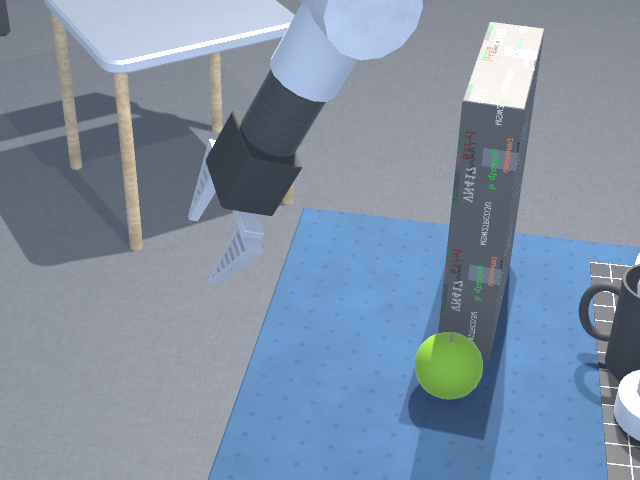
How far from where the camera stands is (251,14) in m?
2.397

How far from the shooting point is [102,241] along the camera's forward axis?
2503 millimetres

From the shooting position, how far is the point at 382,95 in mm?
3079

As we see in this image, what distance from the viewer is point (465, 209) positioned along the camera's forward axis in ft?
3.574

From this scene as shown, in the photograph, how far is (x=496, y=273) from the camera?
112.2cm

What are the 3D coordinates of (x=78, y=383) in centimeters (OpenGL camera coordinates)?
(-45.6, -27.1, -213.0)

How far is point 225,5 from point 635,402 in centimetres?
158.0

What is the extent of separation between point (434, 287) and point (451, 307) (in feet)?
0.428

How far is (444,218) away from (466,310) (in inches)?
57.29

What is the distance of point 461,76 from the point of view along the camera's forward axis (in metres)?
3.180

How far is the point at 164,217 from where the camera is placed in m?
2.584

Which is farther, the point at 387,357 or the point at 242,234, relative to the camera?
the point at 387,357

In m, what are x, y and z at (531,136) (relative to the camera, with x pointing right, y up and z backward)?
(0.546, 0.267, -2.914)

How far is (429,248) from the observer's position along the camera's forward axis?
135.2 cm

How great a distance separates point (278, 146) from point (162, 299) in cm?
163.9

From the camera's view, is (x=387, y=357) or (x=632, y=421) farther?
(x=387, y=357)

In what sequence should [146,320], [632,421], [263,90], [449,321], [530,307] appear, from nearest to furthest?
[263,90] → [632,421] → [449,321] → [530,307] → [146,320]
